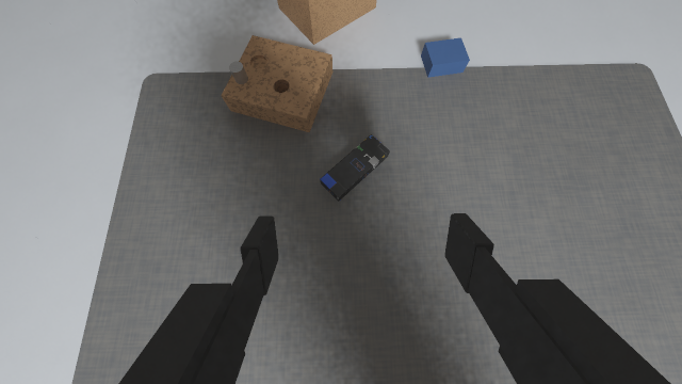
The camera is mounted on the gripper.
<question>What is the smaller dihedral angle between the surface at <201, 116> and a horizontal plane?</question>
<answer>0°</answer>
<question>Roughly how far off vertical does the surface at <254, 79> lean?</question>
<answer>89°</answer>
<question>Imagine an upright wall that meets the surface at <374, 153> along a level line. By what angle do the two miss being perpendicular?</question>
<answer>0°</answer>
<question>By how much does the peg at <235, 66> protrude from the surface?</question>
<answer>0.017 metres</answer>
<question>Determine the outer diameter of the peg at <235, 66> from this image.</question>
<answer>0.013 metres</answer>
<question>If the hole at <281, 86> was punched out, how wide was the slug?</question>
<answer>0.016 metres</answer>
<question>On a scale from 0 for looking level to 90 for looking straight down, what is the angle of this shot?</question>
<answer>72°</answer>
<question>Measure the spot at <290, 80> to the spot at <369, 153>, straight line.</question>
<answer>0.111 metres</answer>
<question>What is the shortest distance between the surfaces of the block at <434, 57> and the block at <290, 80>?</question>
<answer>0.106 metres</answer>
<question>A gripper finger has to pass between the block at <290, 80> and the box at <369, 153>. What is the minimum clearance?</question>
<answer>0.051 metres</answer>
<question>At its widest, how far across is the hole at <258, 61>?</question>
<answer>0.018 metres</answer>
